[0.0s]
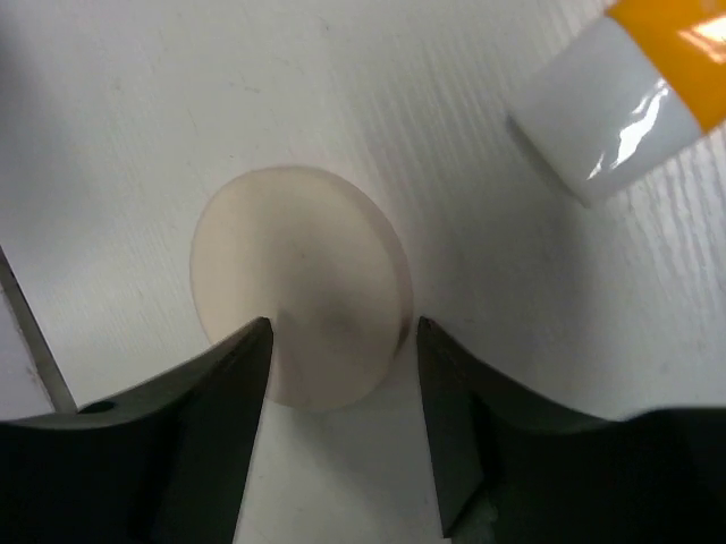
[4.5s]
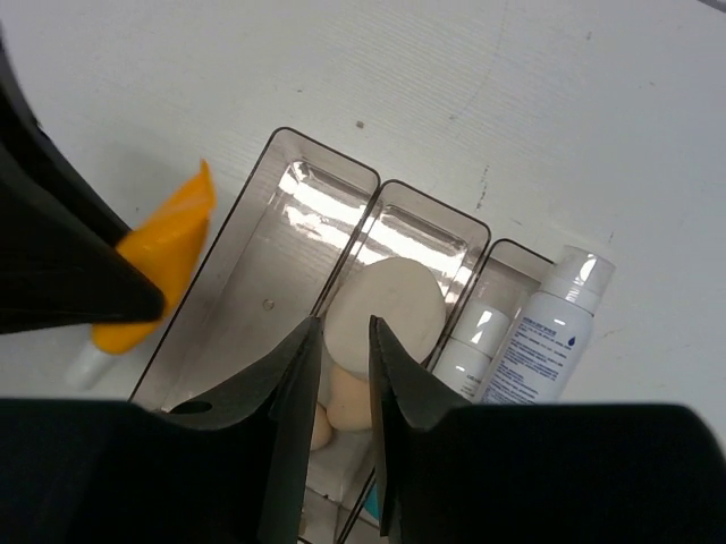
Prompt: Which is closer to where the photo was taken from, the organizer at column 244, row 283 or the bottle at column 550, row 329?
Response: The bottle is nearer the lens.

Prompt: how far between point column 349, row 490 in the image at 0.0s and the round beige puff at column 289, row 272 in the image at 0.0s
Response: My estimate is 3.8 inches.

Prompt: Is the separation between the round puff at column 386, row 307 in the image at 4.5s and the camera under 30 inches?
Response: yes

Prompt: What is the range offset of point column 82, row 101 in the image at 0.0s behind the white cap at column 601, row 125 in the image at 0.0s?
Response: About 3.6 inches further away.

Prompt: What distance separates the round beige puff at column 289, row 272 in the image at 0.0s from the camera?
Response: Close to 5.9 inches.

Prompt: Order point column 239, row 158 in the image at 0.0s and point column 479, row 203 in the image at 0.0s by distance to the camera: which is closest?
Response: Going with point column 479, row 203 in the image at 0.0s.

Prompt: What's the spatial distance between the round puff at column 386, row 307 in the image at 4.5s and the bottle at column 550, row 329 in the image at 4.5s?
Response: Approximately 4.0 inches.

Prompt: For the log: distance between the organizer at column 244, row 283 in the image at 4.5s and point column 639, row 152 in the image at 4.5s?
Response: Around 12.9 inches, point to point.

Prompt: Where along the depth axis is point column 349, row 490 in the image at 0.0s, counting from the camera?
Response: It's roughly 7.1 inches from the lens.

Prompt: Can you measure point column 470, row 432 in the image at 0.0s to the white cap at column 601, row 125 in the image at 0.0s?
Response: Somewhere around 2.8 inches.

